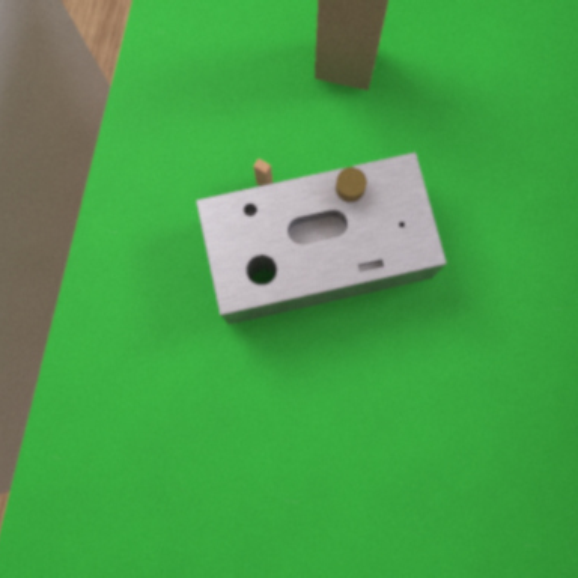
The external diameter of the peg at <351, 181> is 2.8 cm.
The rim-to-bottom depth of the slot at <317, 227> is 2.2 cm.
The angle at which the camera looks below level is 79°.
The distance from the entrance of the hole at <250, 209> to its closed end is 2.3 cm.
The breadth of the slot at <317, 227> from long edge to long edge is 2.7 cm.
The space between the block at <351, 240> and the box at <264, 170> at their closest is 1.7 cm.
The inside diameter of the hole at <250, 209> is 1.3 cm.
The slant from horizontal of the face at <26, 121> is 90°.
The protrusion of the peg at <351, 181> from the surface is 1.7 cm.
